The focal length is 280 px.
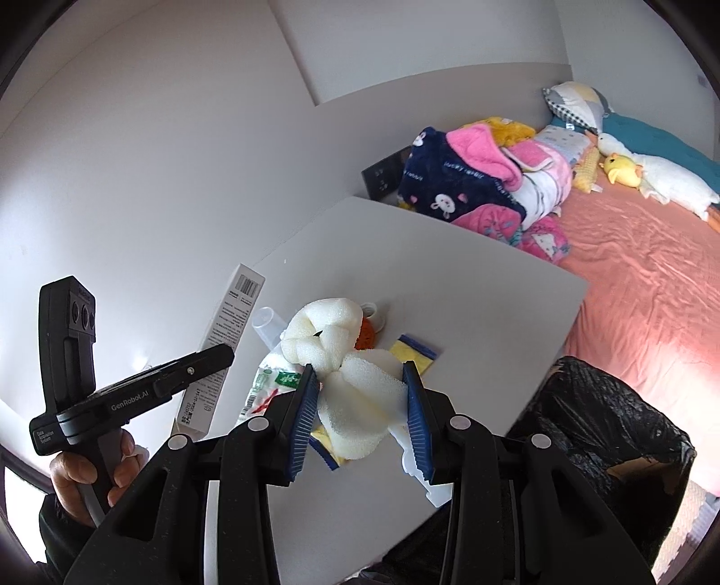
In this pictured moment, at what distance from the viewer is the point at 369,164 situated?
0.57 metres

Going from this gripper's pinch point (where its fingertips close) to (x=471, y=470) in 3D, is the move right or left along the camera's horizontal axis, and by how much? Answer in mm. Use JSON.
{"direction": "right", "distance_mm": 26}

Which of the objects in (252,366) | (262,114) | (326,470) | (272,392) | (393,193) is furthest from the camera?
(393,193)

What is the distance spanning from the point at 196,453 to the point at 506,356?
26.8cm

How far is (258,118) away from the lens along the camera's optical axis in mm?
378

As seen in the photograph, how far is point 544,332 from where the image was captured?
0.24 m

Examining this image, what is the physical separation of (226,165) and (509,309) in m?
0.48

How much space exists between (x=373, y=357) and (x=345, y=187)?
525 millimetres

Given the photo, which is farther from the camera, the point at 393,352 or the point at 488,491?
the point at 393,352

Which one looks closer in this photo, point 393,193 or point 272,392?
point 272,392

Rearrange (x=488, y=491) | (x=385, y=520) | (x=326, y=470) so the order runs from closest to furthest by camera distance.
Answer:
(x=488, y=491) → (x=385, y=520) → (x=326, y=470)

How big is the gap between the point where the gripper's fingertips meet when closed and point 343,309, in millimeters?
35

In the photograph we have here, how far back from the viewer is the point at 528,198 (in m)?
0.53

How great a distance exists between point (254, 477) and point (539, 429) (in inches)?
19.43

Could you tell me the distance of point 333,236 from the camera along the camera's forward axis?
488 mm

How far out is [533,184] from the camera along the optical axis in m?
0.56

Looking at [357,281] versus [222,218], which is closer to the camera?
[357,281]

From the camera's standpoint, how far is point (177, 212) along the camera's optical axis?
0.37 m

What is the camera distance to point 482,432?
69 mm

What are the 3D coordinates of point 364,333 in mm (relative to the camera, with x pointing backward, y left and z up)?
(-289, -4, -32)

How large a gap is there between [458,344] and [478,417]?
83 mm

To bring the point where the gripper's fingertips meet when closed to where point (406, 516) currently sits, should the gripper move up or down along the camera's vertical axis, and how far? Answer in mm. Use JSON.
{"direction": "down", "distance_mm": 144}

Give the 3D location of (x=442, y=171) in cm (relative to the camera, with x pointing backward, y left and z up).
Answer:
(-50.1, -16.7, 26.8)

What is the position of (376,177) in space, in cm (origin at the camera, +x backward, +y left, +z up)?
(-58.9, -3.7, 28.9)

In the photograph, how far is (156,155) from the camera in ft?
0.99

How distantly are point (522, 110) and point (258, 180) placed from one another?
1208mm

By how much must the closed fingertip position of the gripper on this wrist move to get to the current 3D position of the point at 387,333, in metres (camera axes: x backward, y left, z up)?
(-0.184, -0.030, 0.002)
